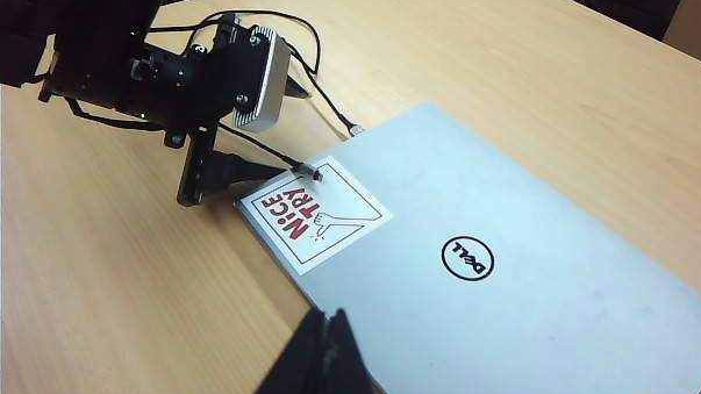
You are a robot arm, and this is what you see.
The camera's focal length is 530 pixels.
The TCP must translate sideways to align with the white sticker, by 50 mm to the left.
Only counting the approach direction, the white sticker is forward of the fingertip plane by 257 mm.
